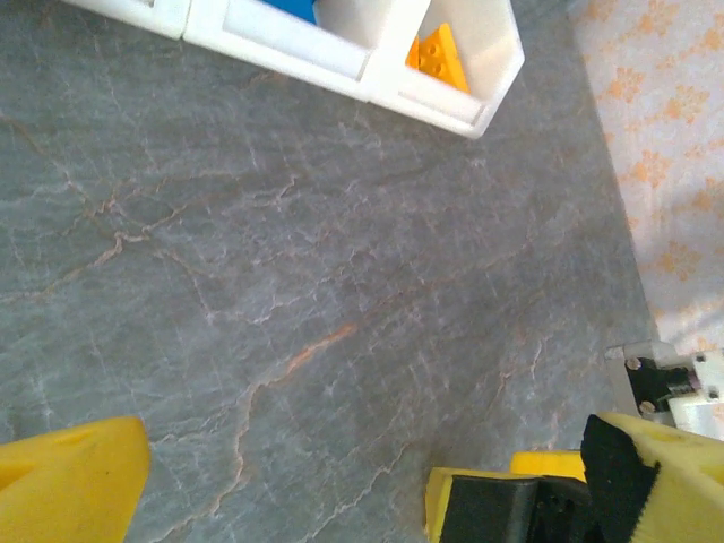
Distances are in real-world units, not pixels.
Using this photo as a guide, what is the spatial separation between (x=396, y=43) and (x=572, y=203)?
0.351 metres

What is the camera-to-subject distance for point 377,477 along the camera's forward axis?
0.836ft

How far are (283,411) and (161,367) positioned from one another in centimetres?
6.6

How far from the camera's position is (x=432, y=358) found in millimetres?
308

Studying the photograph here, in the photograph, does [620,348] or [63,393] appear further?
[620,348]

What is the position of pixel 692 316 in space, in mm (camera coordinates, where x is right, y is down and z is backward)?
(468, 61, -613)

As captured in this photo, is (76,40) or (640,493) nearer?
(640,493)

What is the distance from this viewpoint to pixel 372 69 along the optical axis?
27.3 centimetres

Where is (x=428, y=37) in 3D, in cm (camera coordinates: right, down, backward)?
(5.9, -19.3, -36.4)

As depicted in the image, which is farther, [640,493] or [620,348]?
[620,348]

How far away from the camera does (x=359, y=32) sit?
0.923 ft

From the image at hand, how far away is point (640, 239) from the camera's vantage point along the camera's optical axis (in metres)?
0.666

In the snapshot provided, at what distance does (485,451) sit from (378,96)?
0.258 meters

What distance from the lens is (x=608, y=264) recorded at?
552mm

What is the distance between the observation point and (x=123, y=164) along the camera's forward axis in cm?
20.7

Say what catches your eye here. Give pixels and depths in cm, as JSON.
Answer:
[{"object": "containers", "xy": [373, 70], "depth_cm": 27.4}, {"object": "orange brick", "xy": [441, 58], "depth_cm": 35.3}]

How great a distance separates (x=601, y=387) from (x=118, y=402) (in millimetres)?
454

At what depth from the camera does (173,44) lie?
23.7 cm
